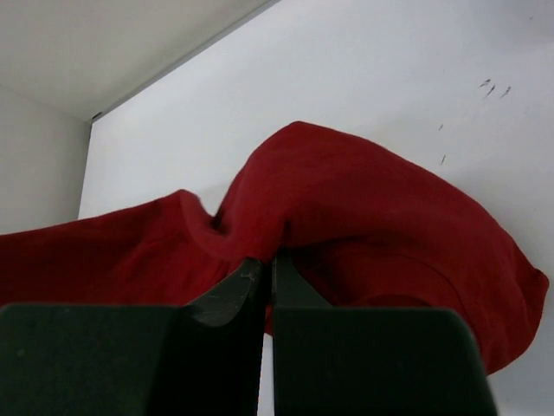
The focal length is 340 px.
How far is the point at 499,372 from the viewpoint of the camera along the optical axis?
0.28 meters

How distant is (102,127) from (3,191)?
24.0cm

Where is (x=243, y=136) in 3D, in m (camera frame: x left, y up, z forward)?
(0.063, 0.105, 0.520)

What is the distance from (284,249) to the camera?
0.13 m

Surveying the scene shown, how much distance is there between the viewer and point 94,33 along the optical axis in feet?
2.07

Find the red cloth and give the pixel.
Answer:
(345, 199)

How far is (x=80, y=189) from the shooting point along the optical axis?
0.84 meters

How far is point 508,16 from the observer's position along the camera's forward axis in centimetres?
34.7

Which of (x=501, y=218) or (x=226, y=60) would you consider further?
(x=226, y=60)

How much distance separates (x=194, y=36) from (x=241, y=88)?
20.4cm

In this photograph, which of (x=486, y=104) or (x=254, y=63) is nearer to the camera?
(x=486, y=104)

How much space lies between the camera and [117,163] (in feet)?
2.36

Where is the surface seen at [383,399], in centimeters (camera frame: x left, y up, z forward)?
(-0.8, -1.7, 2.9)

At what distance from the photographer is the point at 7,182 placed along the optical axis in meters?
0.71

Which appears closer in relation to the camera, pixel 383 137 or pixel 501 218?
pixel 501 218

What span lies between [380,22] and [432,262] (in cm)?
37.5

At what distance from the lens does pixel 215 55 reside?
622mm

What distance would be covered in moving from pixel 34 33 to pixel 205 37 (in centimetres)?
31.1
